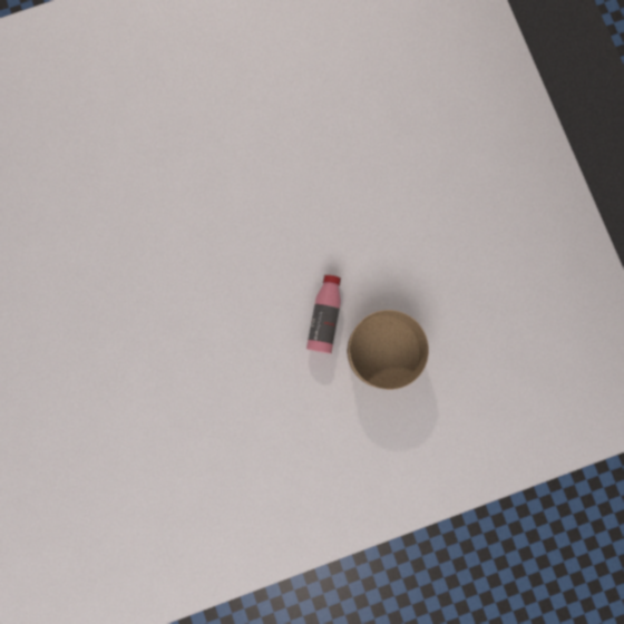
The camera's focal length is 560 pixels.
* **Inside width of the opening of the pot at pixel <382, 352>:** 12.3 centimeters
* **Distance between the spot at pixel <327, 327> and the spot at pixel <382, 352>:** 11.0 centimeters
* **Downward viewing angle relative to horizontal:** 83°
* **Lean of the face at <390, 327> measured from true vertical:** 90°
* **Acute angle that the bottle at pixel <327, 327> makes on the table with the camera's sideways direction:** 79°
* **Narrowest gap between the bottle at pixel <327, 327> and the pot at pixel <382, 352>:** 2.3 centimeters
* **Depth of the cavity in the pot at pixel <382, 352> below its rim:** 7.1 centimeters
